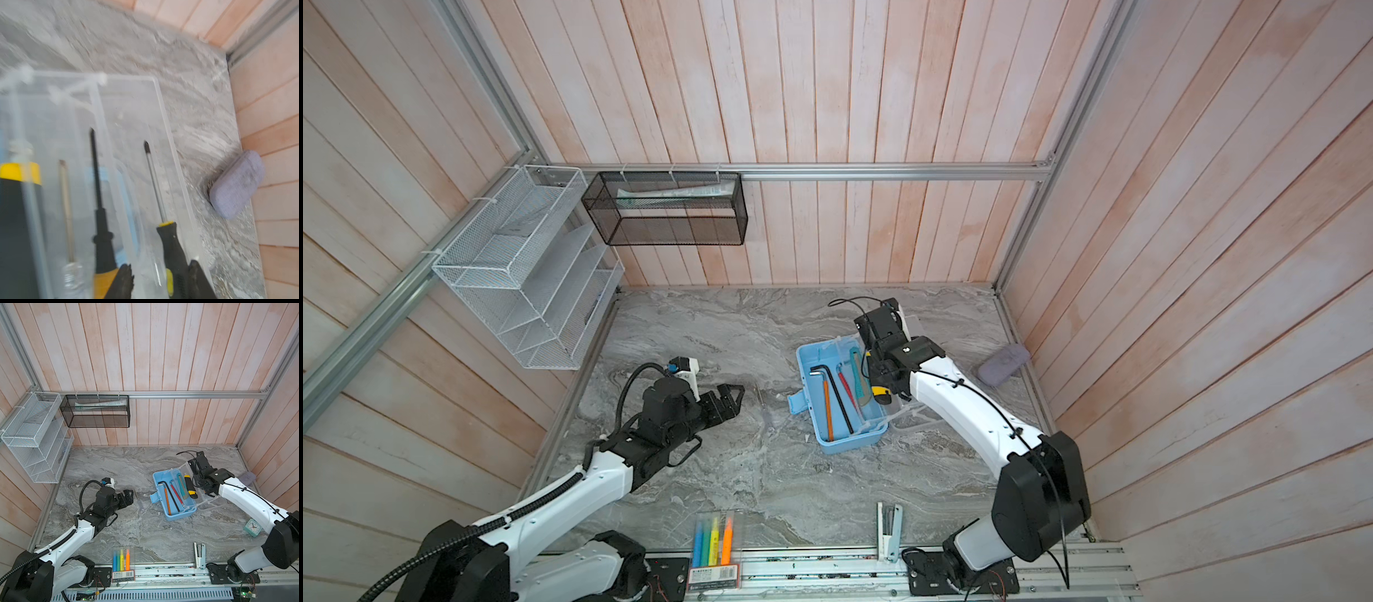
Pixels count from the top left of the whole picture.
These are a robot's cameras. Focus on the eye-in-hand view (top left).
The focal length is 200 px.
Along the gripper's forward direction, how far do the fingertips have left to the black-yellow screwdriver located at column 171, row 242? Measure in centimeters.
Around 6.2 centimeters to go.
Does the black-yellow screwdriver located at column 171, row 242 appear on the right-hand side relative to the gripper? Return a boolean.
True
